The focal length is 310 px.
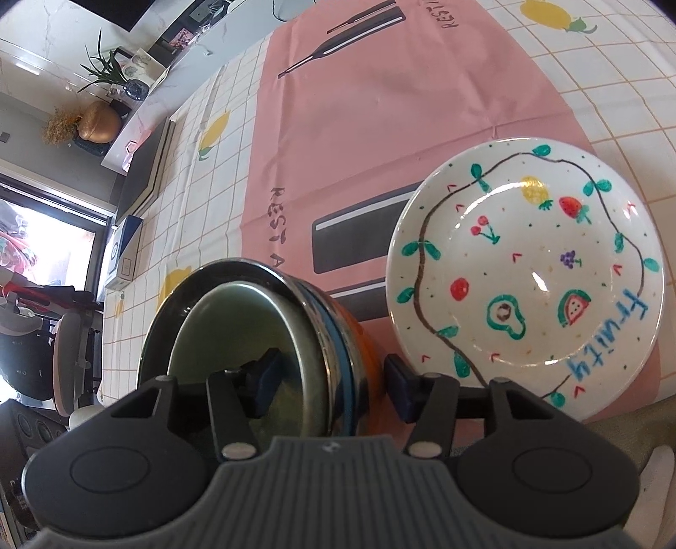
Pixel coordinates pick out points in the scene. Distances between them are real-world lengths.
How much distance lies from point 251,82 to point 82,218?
244.7 centimetres

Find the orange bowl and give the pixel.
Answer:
(362, 343)

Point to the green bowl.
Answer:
(236, 332)

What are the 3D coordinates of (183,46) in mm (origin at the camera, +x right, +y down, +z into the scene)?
(-884, -1411, 1319)

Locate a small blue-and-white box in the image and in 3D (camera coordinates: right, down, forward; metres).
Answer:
[124, 254], at (-0.328, -0.048, 0.420)

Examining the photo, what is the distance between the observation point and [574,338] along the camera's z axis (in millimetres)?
106

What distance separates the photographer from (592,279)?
0.11 metres

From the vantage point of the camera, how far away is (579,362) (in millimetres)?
102

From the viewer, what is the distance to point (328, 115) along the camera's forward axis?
0.26 metres

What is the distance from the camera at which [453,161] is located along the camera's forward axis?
0.15m

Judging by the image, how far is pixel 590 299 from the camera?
0.346 ft

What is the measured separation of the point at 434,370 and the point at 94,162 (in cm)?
273.9

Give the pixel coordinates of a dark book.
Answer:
[143,177]

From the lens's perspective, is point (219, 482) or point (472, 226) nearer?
point (219, 482)

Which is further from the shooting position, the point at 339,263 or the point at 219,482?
the point at 339,263

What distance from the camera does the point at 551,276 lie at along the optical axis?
4.67 inches

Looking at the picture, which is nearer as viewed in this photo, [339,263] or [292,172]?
[339,263]

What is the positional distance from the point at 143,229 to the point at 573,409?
1.845 ft

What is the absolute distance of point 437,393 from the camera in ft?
0.27

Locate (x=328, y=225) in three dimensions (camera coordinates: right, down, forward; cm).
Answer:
(-0.3, -4.2, 22.3)

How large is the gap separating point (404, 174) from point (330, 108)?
0.12 metres
